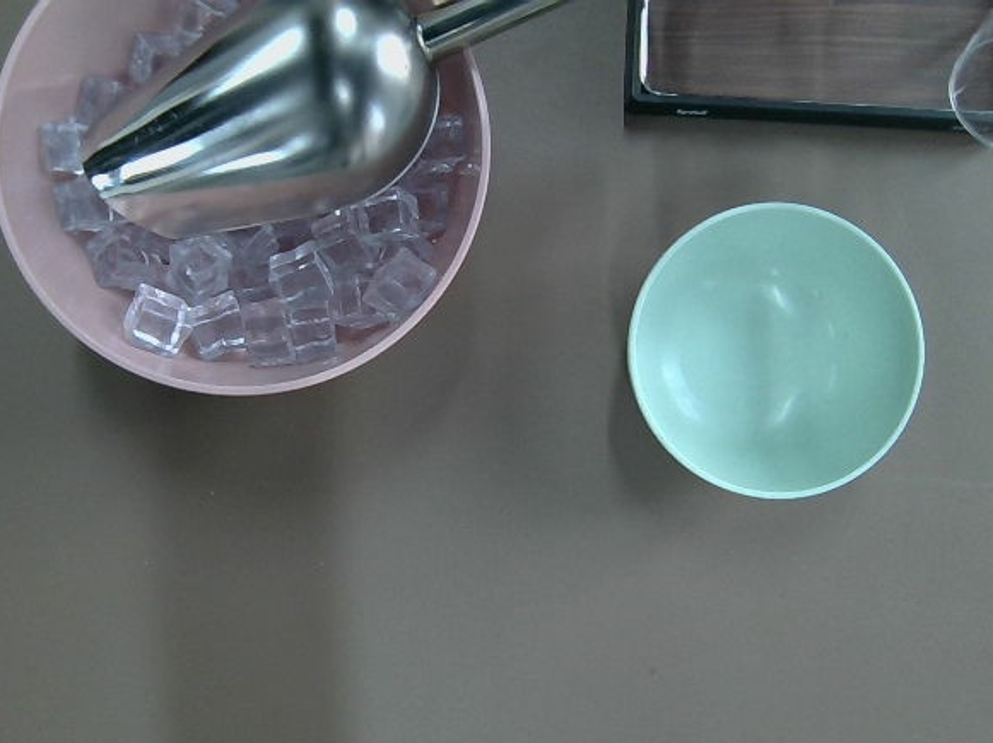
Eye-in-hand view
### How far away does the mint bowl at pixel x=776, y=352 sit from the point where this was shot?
399 mm

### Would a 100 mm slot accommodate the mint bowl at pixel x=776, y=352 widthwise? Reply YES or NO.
NO

